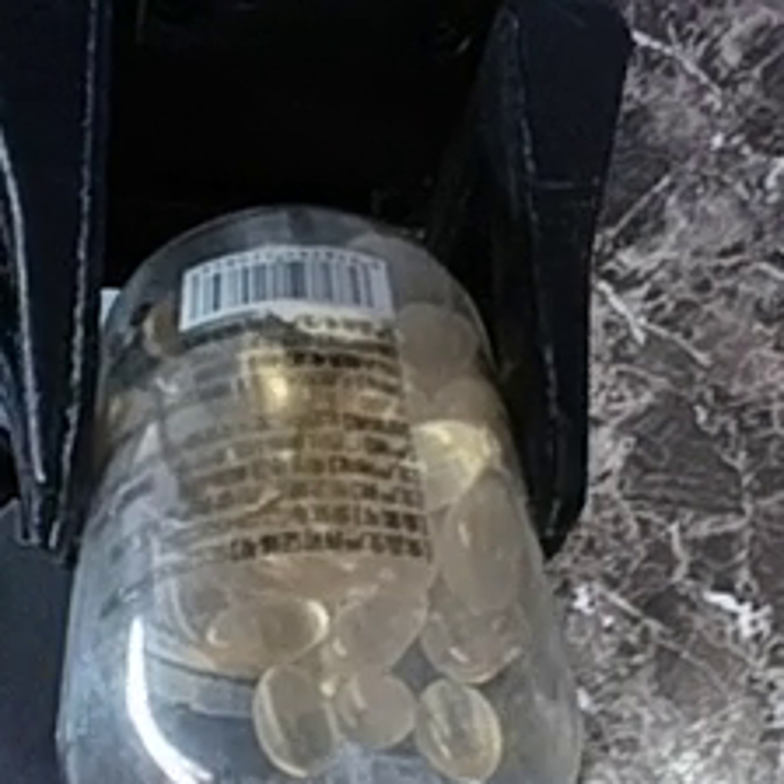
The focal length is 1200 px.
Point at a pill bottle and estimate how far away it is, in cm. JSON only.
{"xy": [320, 712], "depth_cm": 9.2}
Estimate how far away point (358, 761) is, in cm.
8.9
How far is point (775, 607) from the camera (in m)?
0.391
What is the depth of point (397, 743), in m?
0.091
